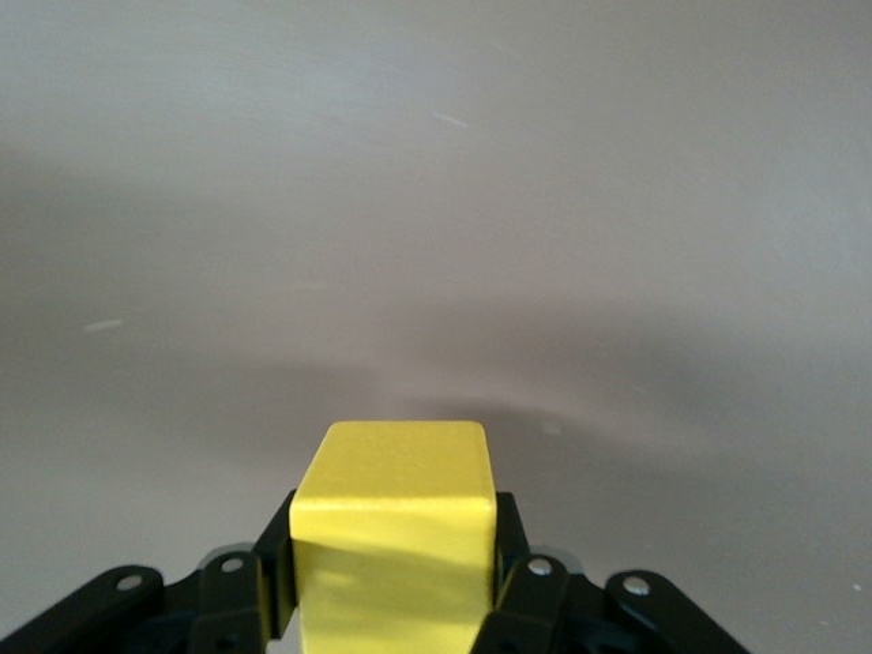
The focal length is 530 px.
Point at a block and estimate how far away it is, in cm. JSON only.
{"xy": [395, 500], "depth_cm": 12.4}
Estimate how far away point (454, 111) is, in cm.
22.3
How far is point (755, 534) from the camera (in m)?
0.255
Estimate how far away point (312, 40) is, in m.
0.222
